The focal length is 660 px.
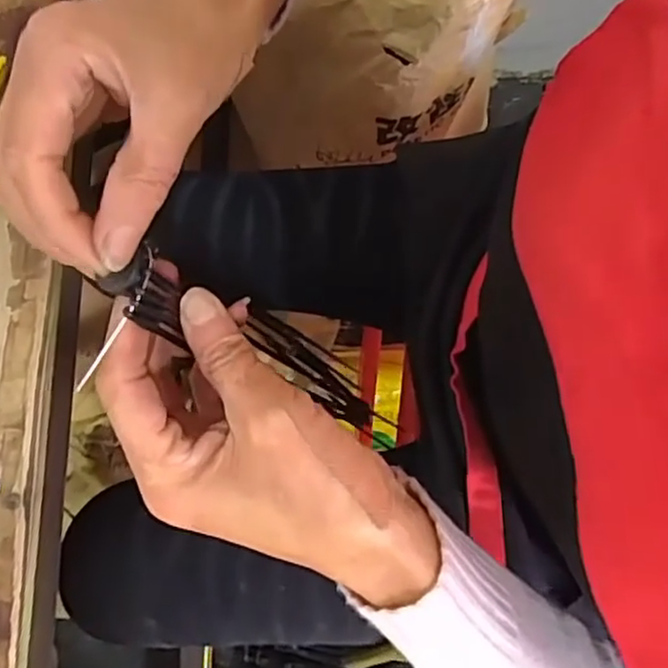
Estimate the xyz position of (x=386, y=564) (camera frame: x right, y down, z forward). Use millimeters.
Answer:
(15, 75, 244)

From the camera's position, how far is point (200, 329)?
25.1 centimetres

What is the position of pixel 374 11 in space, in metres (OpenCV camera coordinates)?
(0.035, -0.302, 0.579)

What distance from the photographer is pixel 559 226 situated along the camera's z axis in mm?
273

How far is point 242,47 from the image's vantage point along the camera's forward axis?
0.238 meters

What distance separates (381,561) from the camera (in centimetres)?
24.3

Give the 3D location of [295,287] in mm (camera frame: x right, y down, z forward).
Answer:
(-34, -41, 511)

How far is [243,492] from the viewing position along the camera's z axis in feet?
0.772

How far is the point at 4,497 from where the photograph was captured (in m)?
0.387

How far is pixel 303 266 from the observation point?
49.9 centimetres

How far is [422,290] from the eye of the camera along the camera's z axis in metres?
0.509

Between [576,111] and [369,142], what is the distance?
1.715ft

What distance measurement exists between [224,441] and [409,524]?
0.232 ft

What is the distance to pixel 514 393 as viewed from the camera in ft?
1.503
